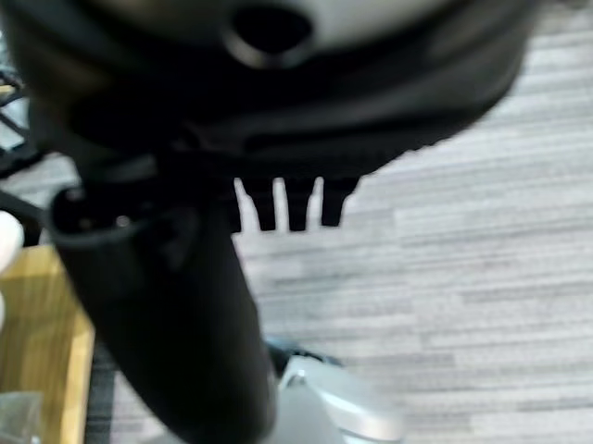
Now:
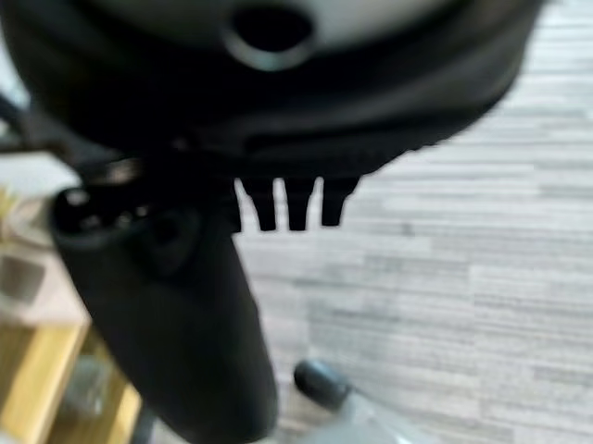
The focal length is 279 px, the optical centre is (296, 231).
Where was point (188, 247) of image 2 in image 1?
on the gripper
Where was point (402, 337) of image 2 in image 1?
[342, 292]
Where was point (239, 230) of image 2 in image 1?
on the gripper
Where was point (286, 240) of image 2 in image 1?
hidden
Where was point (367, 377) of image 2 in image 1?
[315, 338]
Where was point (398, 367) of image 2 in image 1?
[343, 321]
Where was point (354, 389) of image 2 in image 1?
[303, 353]
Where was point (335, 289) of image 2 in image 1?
[273, 260]
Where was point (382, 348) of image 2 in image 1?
[325, 307]
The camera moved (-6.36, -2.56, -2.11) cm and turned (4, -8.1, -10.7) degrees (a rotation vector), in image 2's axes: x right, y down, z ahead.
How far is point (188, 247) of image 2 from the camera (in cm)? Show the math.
Same point in image 1: it moves with the camera, so can't triangulate
Depth by eye ≈ 5.1 cm
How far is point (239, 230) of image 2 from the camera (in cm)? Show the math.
Same point in image 1: it moves with the camera, so can't triangulate
Depth by eye ≈ 9.2 cm
